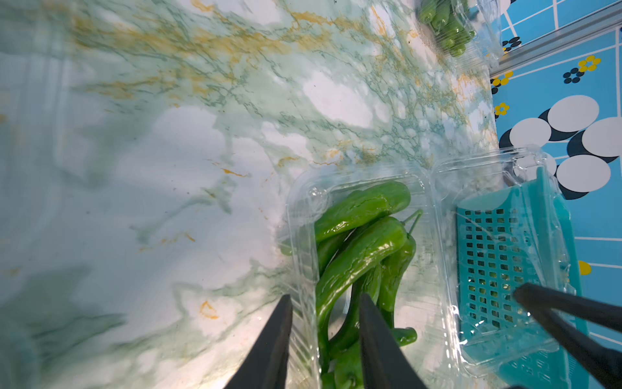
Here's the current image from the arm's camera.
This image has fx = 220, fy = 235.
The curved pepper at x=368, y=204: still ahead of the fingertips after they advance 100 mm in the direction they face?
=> No
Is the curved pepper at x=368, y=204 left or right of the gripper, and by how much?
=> Right by 34 mm
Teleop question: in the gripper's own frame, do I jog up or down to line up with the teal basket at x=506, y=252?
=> Down
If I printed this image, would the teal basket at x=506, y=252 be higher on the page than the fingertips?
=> Yes
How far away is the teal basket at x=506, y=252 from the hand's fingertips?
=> 287 mm
